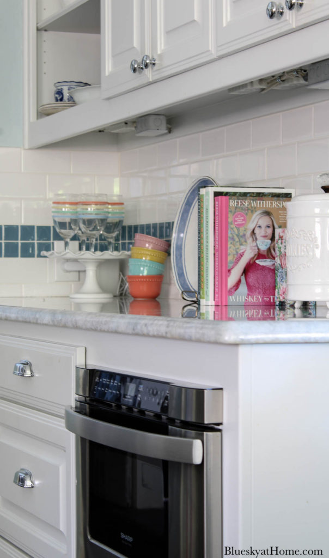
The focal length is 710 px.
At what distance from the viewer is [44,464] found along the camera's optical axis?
165cm

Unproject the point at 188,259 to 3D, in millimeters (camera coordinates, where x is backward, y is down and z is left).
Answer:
(-2068, -58, -71)

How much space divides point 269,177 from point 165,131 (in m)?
0.51

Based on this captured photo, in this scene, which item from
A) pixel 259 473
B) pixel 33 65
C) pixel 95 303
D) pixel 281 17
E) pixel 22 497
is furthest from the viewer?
pixel 33 65

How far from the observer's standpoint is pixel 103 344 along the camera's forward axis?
4.73 ft

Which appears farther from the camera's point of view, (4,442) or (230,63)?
(4,442)

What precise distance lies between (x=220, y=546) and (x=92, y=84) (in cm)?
192

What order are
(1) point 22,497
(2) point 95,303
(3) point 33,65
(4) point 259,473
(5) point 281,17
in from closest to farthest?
1. (4) point 259,473
2. (5) point 281,17
3. (1) point 22,497
4. (2) point 95,303
5. (3) point 33,65

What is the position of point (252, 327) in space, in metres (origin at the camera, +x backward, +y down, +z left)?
(-1.08, 0.07, -0.13)

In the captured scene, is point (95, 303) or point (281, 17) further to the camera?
point (95, 303)

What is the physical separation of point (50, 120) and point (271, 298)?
1178mm

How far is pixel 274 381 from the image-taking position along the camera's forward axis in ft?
3.64

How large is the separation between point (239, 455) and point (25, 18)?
1996 mm

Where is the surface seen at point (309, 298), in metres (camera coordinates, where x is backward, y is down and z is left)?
(-1.36, 0.04, -0.28)

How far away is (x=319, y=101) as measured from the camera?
1734mm

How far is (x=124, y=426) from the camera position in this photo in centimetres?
132

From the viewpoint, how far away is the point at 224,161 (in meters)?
2.11

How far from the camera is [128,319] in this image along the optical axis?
1.33 meters

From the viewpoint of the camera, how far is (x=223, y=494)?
1.13 meters

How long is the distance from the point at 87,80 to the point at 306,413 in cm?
184

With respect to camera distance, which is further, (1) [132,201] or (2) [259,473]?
(1) [132,201]

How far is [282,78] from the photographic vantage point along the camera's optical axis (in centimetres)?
163

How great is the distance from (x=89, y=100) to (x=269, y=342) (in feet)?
4.65
